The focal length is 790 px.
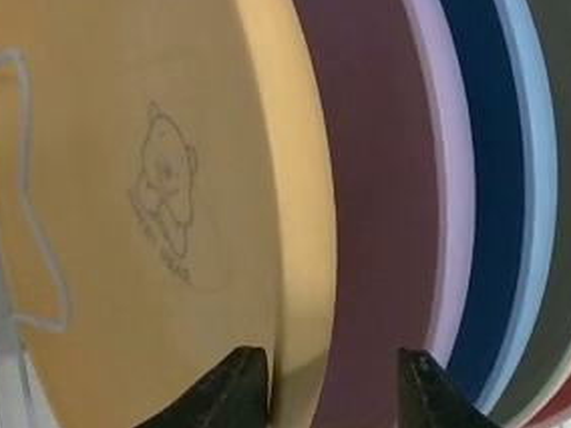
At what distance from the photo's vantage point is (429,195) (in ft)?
0.519

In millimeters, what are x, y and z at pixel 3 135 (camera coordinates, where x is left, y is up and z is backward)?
(78, 21, -228)

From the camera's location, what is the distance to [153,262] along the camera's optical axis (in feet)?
0.576

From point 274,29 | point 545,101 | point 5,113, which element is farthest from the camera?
point 5,113

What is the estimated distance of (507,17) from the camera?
0.166 m

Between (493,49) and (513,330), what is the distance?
6.3 cm

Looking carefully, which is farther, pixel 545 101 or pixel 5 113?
pixel 5 113

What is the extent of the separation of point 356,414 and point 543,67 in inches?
3.48

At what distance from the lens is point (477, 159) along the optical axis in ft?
0.567

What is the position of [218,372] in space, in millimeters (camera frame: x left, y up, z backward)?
(11, -26, -129)

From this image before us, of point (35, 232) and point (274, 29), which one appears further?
point (35, 232)

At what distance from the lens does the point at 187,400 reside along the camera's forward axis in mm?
114

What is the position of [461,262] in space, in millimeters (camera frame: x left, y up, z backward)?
(-37, -10, -163)

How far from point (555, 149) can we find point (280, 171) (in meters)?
0.090

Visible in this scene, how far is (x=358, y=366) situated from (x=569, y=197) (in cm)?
6.6

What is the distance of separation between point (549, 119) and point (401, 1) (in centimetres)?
4.4

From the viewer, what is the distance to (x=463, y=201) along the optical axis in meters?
0.160

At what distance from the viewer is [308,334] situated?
4.97 inches

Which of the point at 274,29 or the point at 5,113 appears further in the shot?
the point at 5,113

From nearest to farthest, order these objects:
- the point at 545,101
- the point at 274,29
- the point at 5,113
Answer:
the point at 274,29 < the point at 545,101 < the point at 5,113

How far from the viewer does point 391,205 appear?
0.536 feet

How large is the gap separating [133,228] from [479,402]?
92 millimetres

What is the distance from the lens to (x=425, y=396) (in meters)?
0.112
